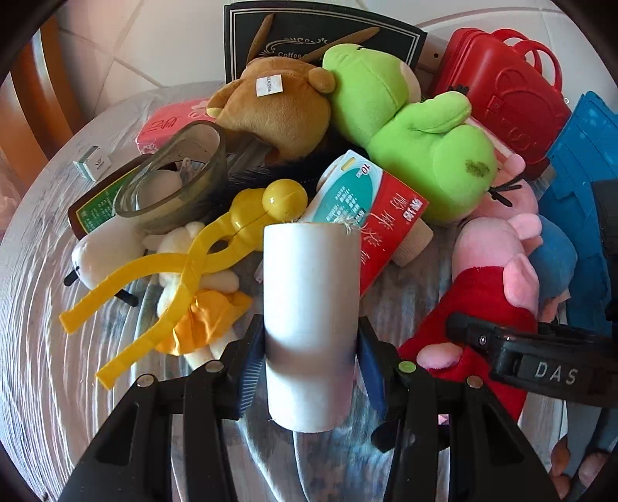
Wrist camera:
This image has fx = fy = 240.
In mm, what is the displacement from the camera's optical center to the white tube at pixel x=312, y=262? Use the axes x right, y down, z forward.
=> (2, 0, 93)
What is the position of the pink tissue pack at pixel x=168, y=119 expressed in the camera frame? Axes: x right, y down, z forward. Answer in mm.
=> (-159, -162, 201)
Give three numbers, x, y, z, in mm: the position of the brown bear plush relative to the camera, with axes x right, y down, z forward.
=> (-12, -111, 163)
